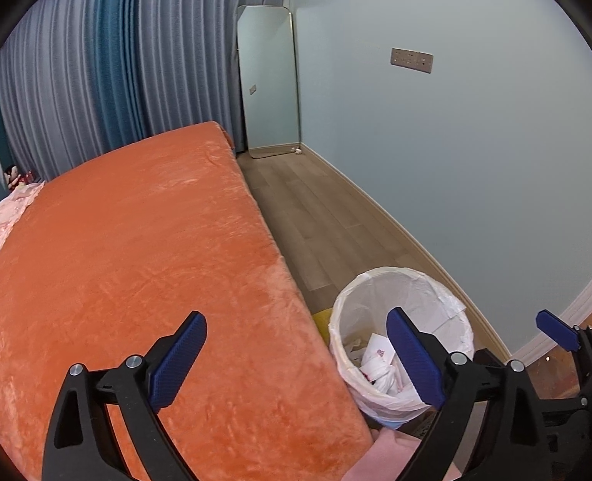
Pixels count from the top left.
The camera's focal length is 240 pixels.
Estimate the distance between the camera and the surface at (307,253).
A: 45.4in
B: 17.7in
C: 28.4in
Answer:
A
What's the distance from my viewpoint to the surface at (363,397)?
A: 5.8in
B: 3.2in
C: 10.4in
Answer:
C
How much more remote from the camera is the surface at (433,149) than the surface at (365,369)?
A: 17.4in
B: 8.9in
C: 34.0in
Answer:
A
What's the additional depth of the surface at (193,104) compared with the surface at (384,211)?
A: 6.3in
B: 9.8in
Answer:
B
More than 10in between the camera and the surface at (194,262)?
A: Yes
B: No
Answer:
A
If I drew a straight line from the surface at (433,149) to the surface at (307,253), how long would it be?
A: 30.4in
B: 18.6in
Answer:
A
